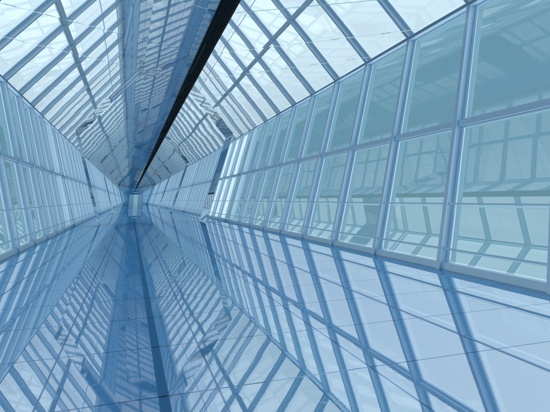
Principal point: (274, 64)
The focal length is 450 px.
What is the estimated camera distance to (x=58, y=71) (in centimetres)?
1094

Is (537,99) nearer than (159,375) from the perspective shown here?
No

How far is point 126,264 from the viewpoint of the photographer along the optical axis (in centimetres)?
801

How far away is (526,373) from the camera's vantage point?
9.33ft

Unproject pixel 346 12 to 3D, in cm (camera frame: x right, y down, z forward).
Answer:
(115, -85, 735)

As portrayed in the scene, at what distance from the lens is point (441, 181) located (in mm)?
40274

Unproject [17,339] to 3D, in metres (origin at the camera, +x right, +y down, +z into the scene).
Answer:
(-2.14, 2.29, 3.79)

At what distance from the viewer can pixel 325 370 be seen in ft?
9.70

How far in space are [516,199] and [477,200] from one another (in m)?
5.05

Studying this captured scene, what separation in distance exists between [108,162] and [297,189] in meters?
17.2

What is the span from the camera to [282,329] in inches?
153

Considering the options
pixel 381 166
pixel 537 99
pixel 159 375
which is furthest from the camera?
pixel 537 99

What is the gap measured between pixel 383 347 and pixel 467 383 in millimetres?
786

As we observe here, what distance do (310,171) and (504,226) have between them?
22.6 metres

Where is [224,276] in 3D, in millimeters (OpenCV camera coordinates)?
(-732, 3089, 6631)

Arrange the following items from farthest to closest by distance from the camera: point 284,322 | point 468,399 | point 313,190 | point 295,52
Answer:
1. point 313,190
2. point 295,52
3. point 284,322
4. point 468,399

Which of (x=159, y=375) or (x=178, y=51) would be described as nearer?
(x=159, y=375)

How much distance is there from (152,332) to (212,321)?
1.89 ft

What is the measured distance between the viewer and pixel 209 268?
290 inches

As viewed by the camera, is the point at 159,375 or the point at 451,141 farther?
the point at 451,141

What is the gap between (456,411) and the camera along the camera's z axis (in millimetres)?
2373

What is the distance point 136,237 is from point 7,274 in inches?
271

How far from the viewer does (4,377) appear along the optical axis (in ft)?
9.73
